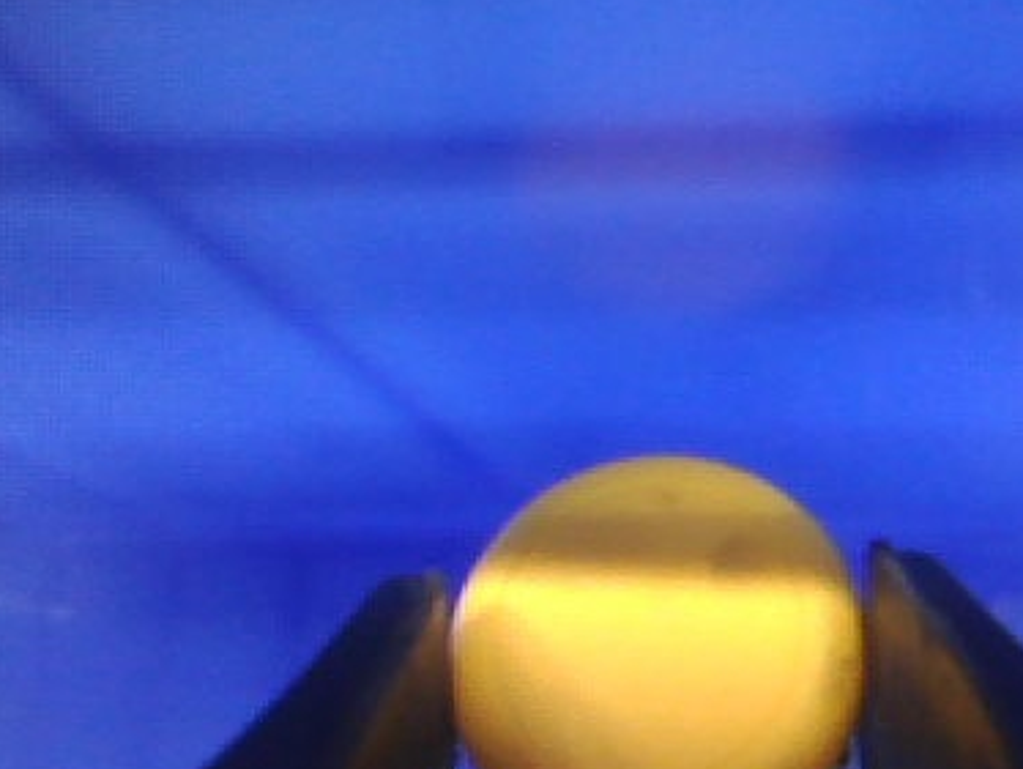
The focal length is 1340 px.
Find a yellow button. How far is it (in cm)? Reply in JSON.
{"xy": [655, 630], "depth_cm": 10.5}
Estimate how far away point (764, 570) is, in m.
0.11
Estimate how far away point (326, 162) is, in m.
0.09
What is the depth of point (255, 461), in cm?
16.0
